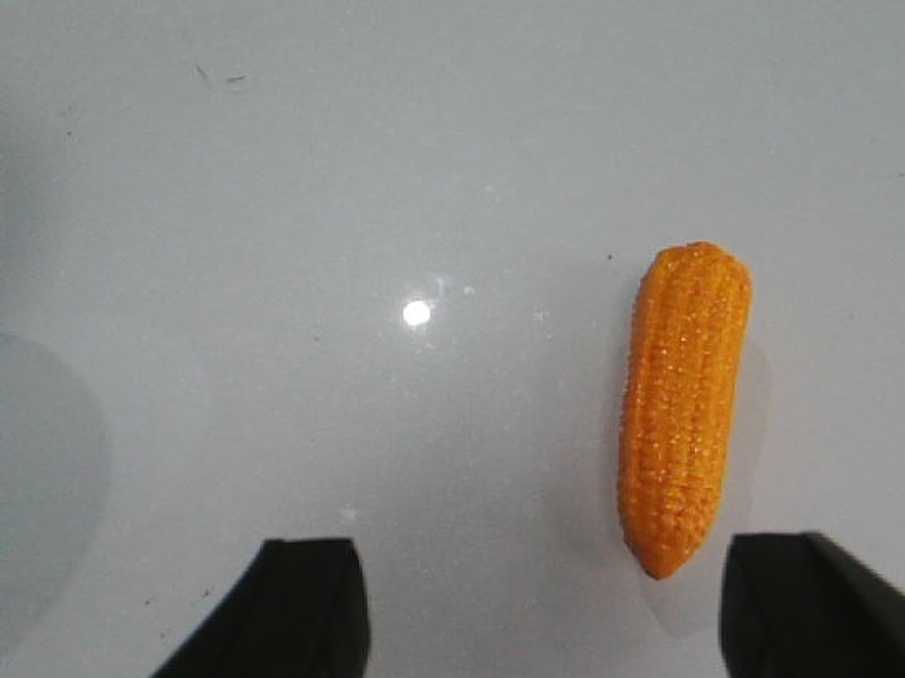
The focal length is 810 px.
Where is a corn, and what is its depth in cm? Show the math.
Pixel: (682, 404)
Edge pixels: (652, 576), (702, 243)
Size in pixels = √((702 - 652)² + (576 - 243)²) = 337 px
True size ≈ 13.4 cm
Distance from the camera = focal length · true size / size in pixels = 810 · 13.4 / 337 = 32.2 cm
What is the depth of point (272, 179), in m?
0.42
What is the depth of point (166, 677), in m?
0.08
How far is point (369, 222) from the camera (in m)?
0.40
